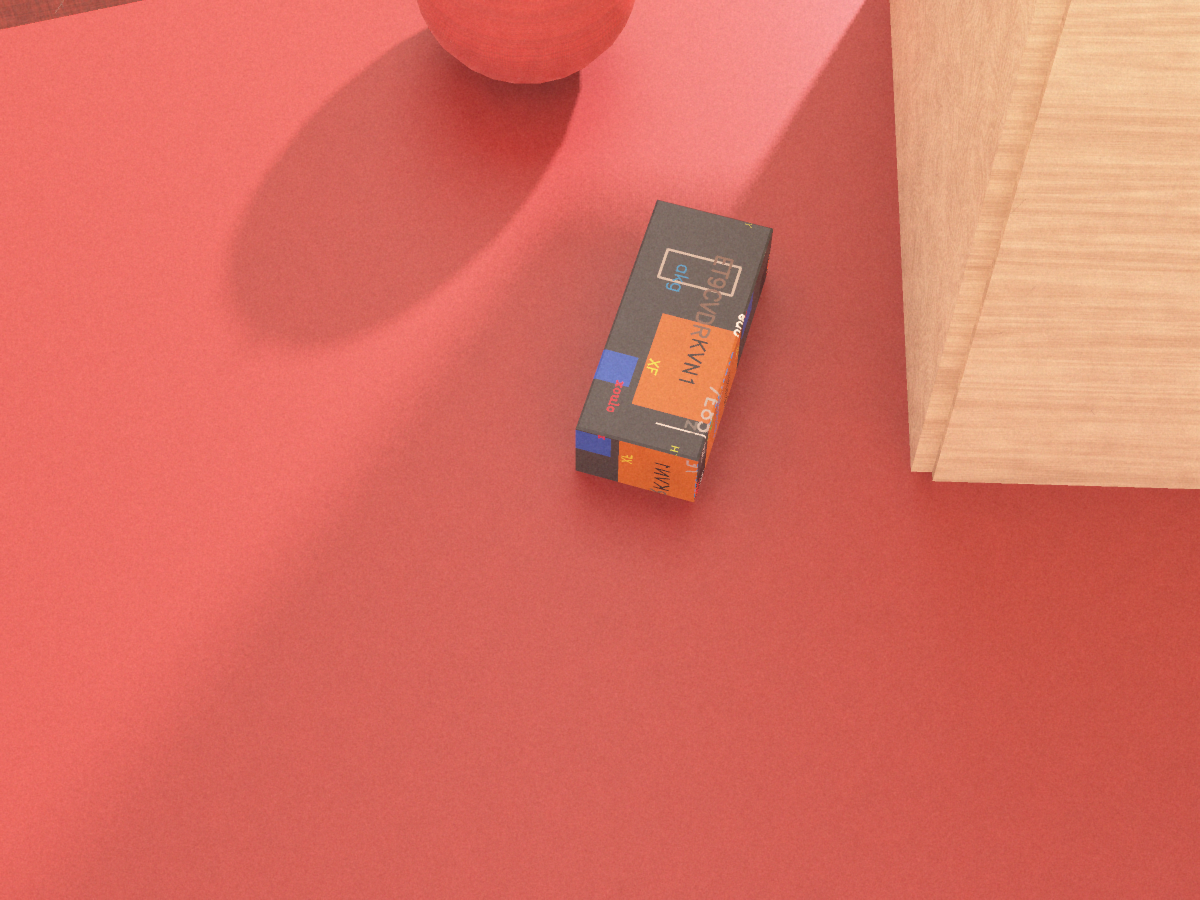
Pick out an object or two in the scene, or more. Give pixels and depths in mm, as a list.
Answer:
- box (673, 351): 755 mm

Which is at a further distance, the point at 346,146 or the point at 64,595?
the point at 346,146

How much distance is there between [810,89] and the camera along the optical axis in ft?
2.78

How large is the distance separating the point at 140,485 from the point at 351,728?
0.381 ft

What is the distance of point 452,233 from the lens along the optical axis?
0.81 metres

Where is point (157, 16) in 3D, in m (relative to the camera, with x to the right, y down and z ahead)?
(-0.169, -0.166, 0.862)

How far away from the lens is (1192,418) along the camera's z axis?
725mm

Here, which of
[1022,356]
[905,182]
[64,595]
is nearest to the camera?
[1022,356]

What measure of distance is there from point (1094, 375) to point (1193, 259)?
0.07m

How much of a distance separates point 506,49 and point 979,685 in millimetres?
279

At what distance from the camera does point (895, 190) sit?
2.708 ft

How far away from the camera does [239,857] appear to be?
2.288 ft

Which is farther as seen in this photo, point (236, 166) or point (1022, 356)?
point (236, 166)

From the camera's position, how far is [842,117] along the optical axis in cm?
84.2

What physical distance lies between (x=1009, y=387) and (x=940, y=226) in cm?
5.6

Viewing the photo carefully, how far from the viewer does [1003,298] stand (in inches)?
26.27

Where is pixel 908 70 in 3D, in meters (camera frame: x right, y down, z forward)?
(0.110, -0.136, 0.806)

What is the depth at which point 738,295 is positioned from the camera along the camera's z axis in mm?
766
